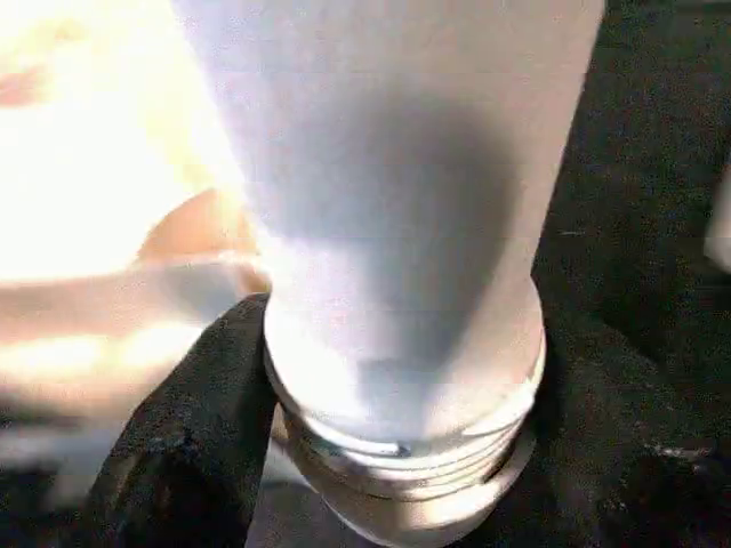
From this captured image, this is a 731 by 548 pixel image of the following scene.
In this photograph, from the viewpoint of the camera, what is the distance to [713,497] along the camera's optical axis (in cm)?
5.2

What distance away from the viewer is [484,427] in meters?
0.076

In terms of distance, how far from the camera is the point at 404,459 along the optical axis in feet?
0.252

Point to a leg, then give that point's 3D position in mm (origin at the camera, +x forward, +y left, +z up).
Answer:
[388, 194], at (45, -2, 8)

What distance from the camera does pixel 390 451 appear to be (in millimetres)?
77

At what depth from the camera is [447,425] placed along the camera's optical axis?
7.4cm

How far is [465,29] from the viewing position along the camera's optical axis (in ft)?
0.116

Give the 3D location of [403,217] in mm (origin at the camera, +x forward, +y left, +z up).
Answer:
(47, -4, 6)

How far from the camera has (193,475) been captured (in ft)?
0.201

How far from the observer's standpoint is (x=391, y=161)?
0.042 metres
